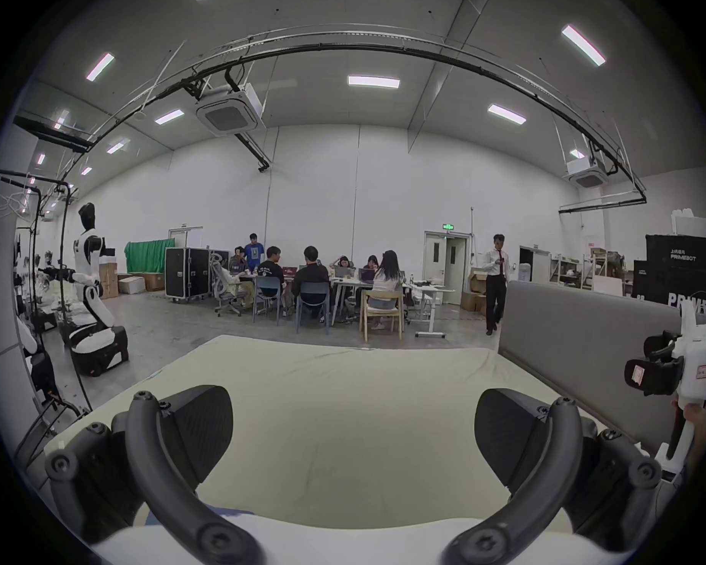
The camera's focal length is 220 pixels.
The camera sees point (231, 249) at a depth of 5977 mm.
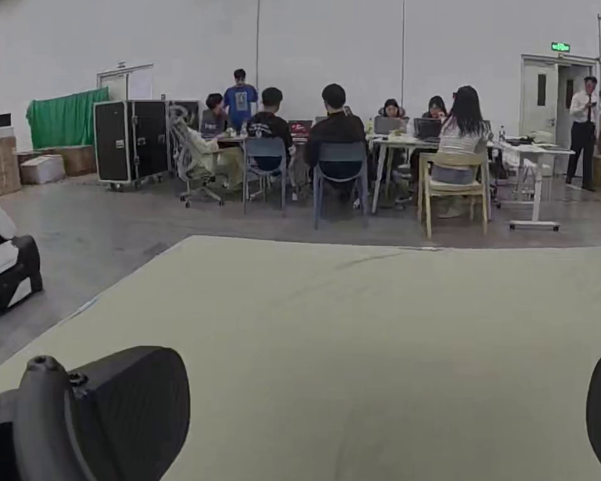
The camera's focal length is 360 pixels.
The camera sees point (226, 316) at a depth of 996 mm.
